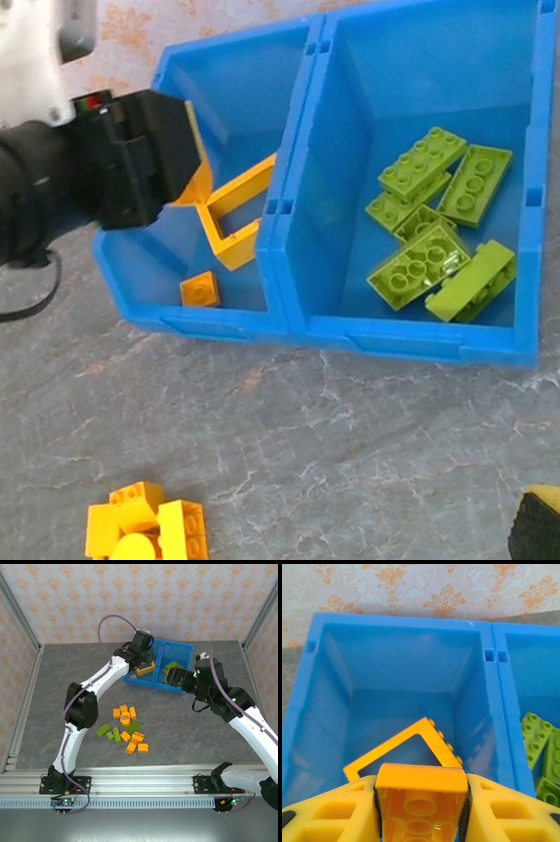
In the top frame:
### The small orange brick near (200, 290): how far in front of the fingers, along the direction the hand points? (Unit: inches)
14.6 in

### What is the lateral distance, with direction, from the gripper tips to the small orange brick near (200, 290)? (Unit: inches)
left 1.2 in

